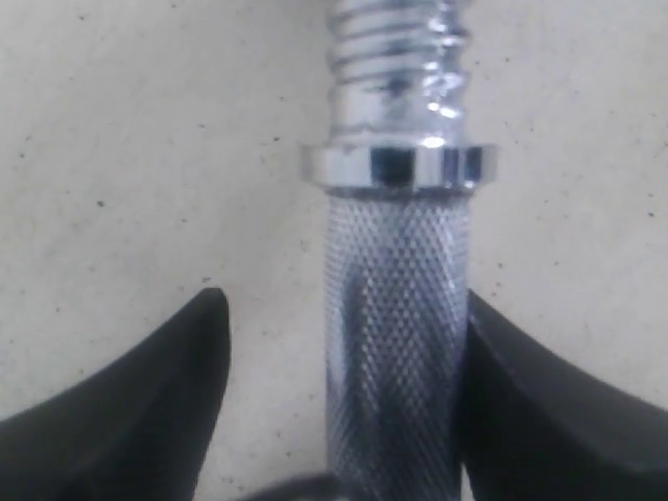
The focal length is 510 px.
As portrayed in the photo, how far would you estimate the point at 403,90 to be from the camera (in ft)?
0.251

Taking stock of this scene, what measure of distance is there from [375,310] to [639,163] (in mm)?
94

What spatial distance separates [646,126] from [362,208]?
9.5 cm

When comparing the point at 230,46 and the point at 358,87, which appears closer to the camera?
the point at 358,87

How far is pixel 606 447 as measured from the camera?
0.063m

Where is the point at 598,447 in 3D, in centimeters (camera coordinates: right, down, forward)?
(3.2, 2.7, 6.3)

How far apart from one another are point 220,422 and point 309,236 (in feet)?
0.185

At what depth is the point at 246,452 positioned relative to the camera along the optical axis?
14.2cm

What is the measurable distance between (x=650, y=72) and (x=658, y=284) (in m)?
0.056

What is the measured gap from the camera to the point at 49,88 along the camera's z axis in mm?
127

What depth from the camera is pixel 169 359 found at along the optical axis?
3.57 inches

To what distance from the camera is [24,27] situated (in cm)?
12.5

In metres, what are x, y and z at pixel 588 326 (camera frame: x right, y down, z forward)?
(0.070, 0.027, 0.141)

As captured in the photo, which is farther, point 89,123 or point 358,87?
point 89,123

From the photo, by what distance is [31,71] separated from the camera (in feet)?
0.414

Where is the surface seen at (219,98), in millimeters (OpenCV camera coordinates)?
(-28, -32, 129)

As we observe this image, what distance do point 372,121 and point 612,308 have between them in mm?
101

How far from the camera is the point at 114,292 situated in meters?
0.135

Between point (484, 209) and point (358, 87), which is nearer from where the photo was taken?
point (358, 87)

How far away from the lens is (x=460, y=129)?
0.132 m
